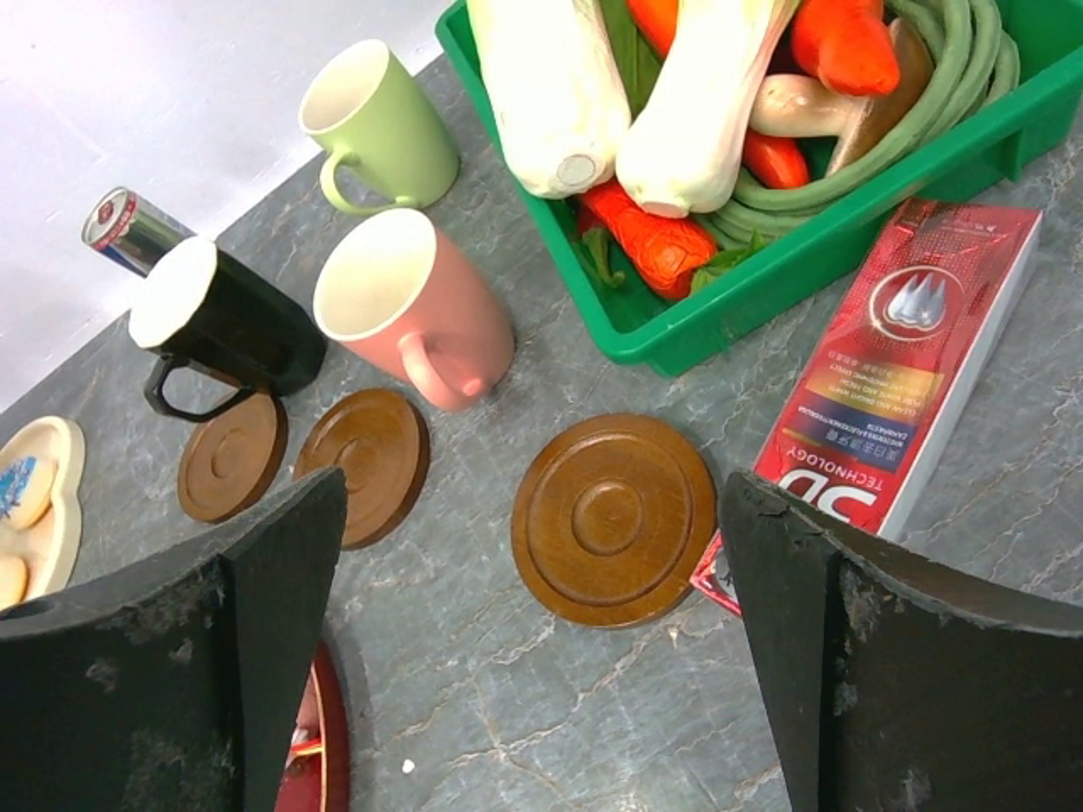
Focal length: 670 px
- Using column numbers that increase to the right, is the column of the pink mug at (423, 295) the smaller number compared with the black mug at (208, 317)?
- no
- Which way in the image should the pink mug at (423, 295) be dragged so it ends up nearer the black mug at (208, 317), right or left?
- left
